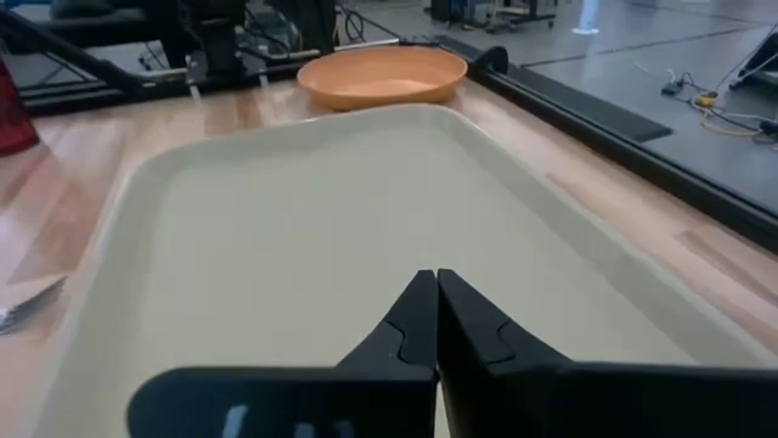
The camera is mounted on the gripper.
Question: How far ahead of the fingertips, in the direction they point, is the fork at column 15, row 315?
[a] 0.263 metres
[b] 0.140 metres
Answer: [b]

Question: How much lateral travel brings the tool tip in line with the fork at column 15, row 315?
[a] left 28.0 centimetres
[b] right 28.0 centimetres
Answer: [a]

